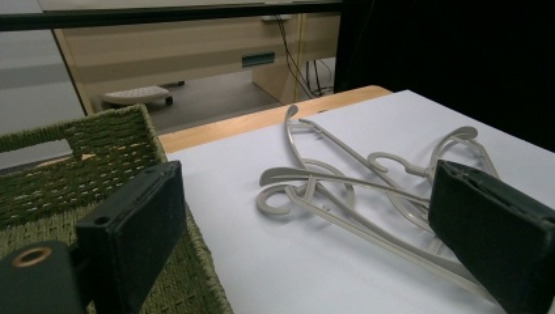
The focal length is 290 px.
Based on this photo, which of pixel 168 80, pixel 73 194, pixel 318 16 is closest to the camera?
pixel 73 194

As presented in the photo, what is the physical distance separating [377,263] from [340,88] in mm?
1453

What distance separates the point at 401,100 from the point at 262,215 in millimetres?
486

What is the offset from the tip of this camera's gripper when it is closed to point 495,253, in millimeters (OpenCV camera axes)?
(45, 17, -43)

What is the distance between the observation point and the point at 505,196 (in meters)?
0.070

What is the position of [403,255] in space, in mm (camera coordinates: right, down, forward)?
(134, 105, 301)

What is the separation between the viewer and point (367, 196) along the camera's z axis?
39.6cm

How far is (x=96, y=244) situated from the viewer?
0.059m

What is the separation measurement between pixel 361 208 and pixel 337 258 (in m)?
0.091

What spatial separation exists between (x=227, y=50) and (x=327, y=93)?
33.19 inches

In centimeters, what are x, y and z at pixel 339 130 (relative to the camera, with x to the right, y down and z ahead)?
(11.8, -5.2, 54.3)

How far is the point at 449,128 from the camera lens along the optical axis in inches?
22.26

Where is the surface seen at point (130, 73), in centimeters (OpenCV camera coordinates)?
(-68.1, -38.4, 130.2)

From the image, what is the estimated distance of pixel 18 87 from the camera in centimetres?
108.1

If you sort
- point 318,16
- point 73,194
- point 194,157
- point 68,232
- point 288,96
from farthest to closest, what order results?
point 288,96 > point 318,16 > point 194,157 > point 73,194 > point 68,232

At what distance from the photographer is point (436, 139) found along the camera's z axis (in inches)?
20.86

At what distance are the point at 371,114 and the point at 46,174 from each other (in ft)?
1.802

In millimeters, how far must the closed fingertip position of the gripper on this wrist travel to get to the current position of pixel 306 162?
324

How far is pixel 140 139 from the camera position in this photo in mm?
350

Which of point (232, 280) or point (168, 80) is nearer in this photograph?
point (232, 280)

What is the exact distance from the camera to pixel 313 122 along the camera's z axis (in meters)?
0.532

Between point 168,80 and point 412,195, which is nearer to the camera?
point 412,195

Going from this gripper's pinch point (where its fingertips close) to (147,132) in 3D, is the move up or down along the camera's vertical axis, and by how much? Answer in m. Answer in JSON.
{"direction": "up", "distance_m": 0.036}

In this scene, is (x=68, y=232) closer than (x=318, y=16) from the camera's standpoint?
Yes

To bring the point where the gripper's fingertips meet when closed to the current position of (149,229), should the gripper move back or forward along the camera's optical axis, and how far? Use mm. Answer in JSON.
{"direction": "back", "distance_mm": 41}

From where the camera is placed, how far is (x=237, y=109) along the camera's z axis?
6.147ft

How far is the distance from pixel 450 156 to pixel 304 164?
10.43 inches
